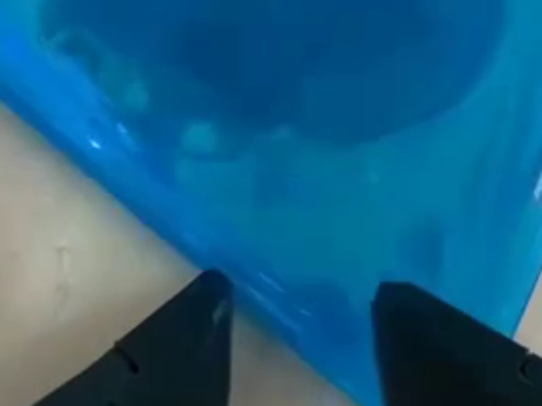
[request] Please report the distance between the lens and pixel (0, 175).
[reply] 3.9 in
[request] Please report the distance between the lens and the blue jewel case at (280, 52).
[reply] 5.1 in
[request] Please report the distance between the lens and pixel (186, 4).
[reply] 4.6 in
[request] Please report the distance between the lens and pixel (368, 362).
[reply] 5.4 in
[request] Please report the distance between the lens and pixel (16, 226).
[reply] 3.9 in
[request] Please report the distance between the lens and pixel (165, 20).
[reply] 4.5 in
